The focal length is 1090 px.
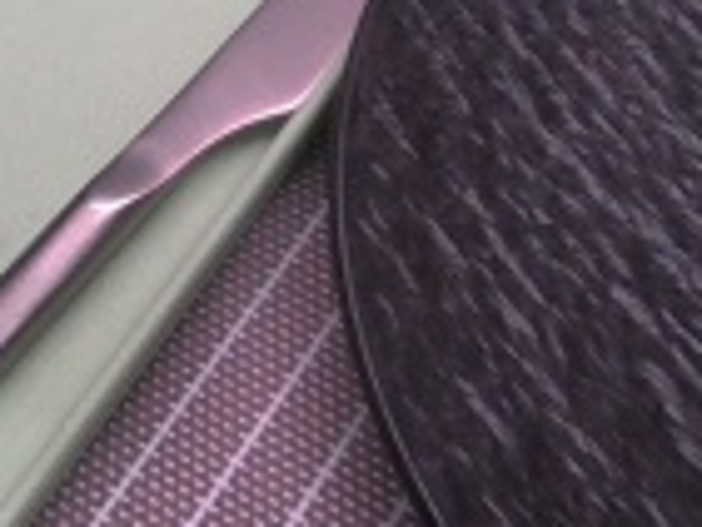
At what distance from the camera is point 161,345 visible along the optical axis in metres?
0.179

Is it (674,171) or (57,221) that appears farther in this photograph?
(57,221)

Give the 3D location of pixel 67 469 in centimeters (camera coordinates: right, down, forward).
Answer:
(-4.2, 3.1, 16.6)

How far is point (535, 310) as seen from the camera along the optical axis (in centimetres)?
15.8

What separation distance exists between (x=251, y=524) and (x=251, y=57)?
0.083m

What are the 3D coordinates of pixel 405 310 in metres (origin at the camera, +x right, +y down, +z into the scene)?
(0.008, 0.006, 0.156)

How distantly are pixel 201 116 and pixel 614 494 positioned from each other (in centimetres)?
9.7

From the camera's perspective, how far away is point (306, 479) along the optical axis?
16.9 centimetres

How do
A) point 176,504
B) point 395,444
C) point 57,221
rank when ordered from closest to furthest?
point 395,444, point 176,504, point 57,221

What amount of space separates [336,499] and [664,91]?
0.275 ft

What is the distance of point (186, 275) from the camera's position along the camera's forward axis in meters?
0.176

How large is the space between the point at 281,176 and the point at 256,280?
1.9 cm

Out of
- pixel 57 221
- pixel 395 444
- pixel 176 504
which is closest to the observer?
pixel 395 444

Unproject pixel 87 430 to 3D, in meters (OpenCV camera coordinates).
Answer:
(-0.040, 0.025, 0.167)

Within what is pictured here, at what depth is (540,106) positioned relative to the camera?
0.174 metres

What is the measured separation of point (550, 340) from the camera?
156mm

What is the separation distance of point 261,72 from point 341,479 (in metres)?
0.075

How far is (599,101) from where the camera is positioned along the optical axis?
175 mm

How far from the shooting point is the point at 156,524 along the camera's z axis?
0.550 feet

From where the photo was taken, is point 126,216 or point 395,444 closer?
point 395,444

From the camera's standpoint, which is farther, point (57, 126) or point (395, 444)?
point (57, 126)

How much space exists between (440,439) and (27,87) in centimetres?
11.1

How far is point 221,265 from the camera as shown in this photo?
0.182 meters
